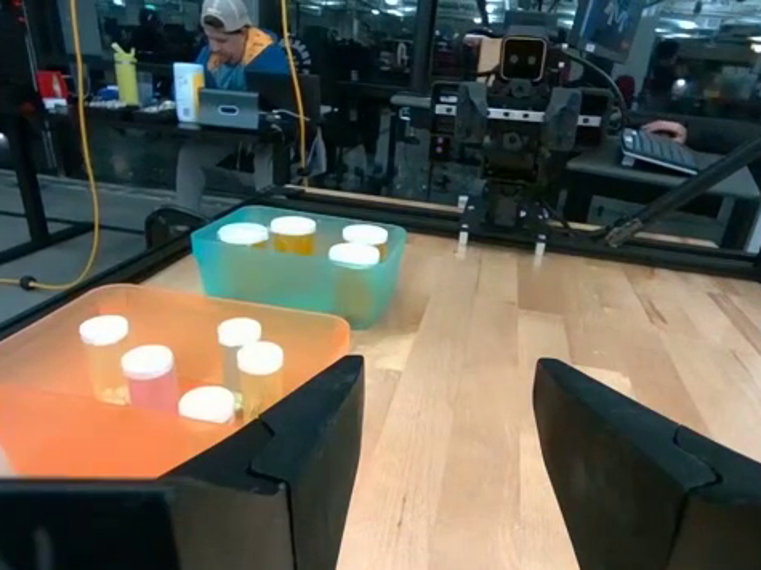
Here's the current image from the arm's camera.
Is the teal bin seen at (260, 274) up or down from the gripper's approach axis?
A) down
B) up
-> A) down
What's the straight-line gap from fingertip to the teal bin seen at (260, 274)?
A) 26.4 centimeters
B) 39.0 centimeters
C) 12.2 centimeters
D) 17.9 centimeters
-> B) 39.0 centimeters
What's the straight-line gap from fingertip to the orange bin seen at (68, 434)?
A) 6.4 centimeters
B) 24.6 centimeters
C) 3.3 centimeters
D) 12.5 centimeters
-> B) 24.6 centimeters
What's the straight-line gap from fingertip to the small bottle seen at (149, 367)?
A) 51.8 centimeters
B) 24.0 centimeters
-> B) 24.0 centimeters
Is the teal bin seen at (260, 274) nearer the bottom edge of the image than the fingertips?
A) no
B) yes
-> A) no
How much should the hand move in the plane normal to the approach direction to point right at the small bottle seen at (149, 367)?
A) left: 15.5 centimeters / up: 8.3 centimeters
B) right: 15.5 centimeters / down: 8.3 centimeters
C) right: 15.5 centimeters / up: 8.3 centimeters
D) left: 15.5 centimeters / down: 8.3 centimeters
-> D) left: 15.5 centimeters / down: 8.3 centimeters
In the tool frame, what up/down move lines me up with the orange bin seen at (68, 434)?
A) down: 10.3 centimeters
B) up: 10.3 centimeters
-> A) down: 10.3 centimeters
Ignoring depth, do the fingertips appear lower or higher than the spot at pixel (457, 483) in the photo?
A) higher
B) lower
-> A) higher
